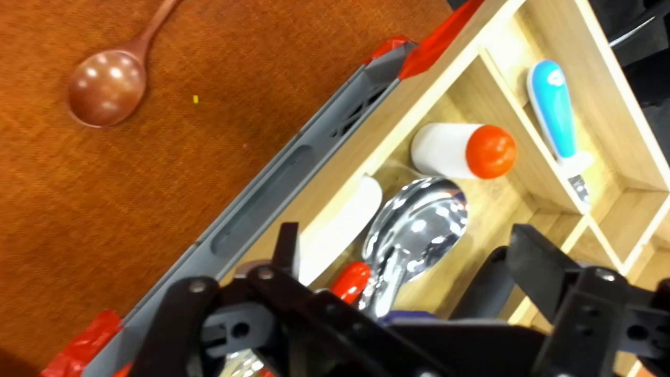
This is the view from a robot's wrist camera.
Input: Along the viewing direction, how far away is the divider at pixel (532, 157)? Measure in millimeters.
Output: It's about 256 mm away.
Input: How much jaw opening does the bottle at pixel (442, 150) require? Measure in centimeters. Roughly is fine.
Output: That'd be about 3 cm.
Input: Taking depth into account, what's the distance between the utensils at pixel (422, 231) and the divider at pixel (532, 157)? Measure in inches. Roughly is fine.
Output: They're about 4 in apart.
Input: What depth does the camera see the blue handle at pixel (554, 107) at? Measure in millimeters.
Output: I'd say 261 mm.
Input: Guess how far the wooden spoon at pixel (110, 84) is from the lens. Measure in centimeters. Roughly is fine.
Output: It's roughly 27 cm from the lens.
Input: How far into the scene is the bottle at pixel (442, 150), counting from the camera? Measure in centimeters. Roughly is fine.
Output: I'd say 22 cm.
